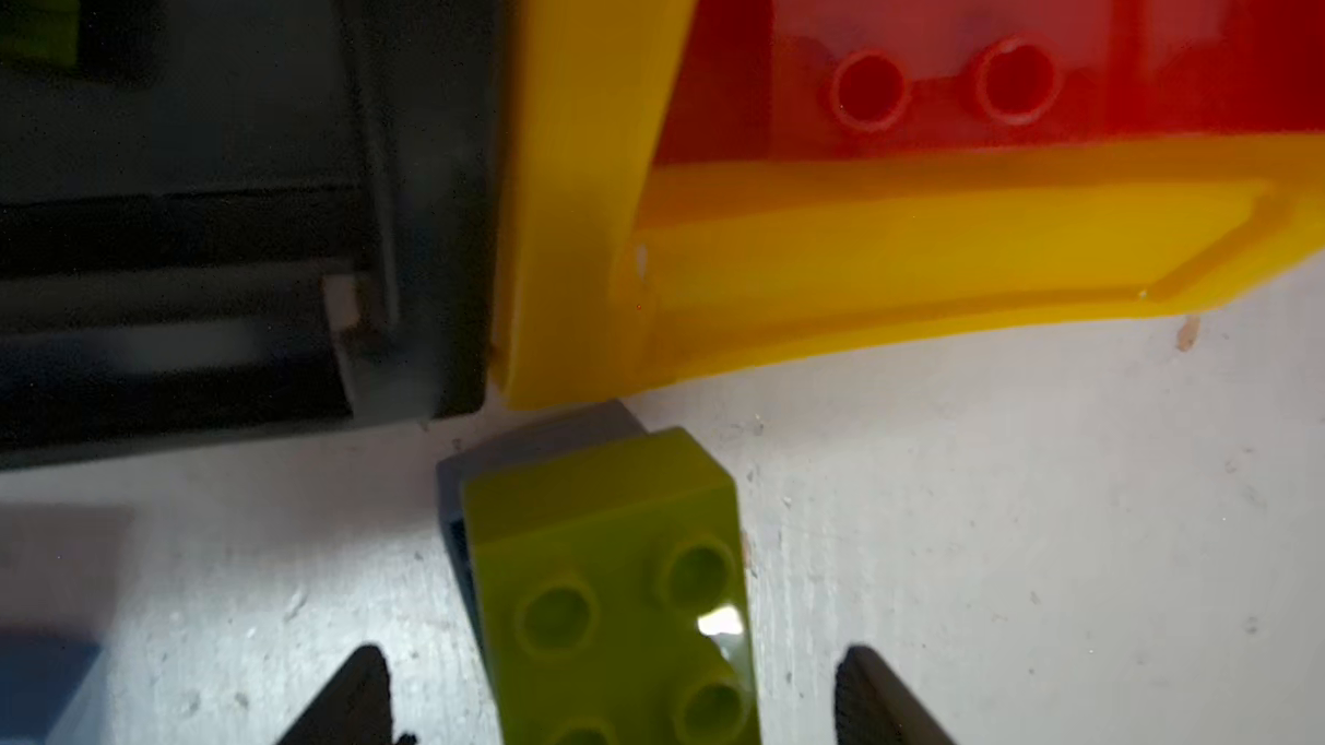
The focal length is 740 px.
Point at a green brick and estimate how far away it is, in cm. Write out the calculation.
Pixel: (624, 723)
Opposite edges: (497, 709), (755, 682)
Size in the image = sqrt((755 - 497)**2 + (709 - 682)**2) = 259 px
True size ~ 3.0 cm
Distance = focal length * true size / size in the image = 740 * 3.0 / 259 = 8.6 cm
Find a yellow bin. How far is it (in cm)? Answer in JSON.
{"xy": [580, 87], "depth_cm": 4.7}
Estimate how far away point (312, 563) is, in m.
0.117
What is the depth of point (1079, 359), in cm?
15.4
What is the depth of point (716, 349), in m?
0.092
